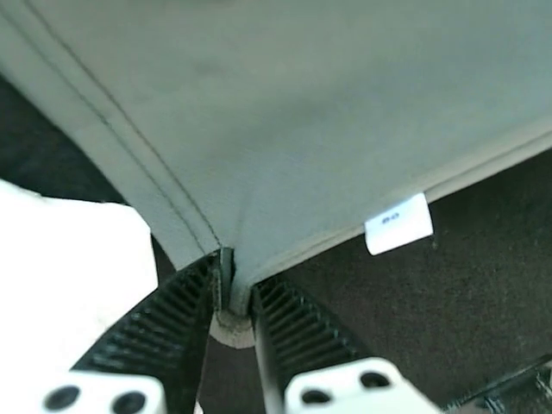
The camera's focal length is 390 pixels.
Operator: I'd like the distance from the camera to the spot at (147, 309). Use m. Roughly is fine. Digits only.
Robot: 0.10
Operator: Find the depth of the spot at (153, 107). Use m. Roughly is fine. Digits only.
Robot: 0.16
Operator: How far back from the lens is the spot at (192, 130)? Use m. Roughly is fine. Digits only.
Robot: 0.16
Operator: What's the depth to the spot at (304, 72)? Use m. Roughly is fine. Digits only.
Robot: 0.15
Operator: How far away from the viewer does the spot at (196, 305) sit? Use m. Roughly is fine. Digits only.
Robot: 0.10
